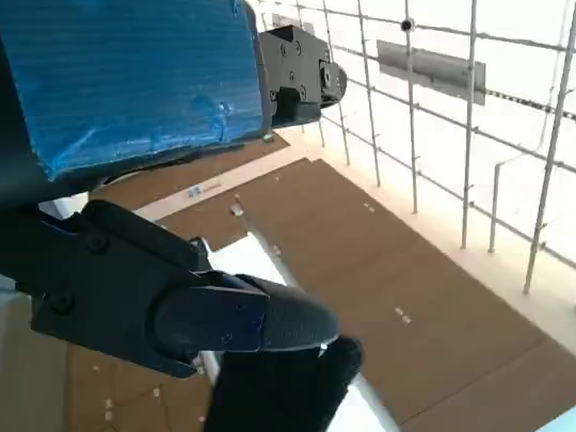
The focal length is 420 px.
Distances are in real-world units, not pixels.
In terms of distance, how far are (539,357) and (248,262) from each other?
183.0 centimetres

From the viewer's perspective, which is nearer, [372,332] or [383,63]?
[372,332]

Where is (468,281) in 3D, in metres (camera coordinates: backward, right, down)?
(-2.340, 1.000, 0.361)

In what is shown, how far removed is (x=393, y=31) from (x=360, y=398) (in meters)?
2.33

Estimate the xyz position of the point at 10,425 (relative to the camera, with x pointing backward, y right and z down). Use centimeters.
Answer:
(-179.7, -124.3, 93.6)

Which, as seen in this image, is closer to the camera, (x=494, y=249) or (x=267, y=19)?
(x=494, y=249)

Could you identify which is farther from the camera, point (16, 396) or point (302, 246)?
point (302, 246)

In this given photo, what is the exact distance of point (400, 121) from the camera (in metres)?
3.21

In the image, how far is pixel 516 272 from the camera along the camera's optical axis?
105.07 inches

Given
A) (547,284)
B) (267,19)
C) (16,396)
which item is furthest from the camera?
(267,19)

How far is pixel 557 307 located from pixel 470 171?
965 millimetres

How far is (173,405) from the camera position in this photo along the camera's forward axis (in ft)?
7.16

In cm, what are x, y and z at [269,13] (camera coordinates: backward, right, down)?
(-421.0, -18.9, -203.7)

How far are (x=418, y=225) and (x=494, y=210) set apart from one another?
1.825ft

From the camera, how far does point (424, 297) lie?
231.4 centimetres

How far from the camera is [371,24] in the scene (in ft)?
9.90

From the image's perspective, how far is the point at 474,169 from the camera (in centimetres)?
278.1

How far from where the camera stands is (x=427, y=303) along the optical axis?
2275mm

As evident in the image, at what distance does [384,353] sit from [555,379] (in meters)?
0.72

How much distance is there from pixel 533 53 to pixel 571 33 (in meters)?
0.24

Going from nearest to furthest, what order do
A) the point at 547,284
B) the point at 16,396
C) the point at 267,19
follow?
the point at 16,396 < the point at 547,284 < the point at 267,19

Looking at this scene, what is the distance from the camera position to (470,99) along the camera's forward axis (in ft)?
8.24

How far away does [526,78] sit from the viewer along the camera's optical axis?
2.21 meters
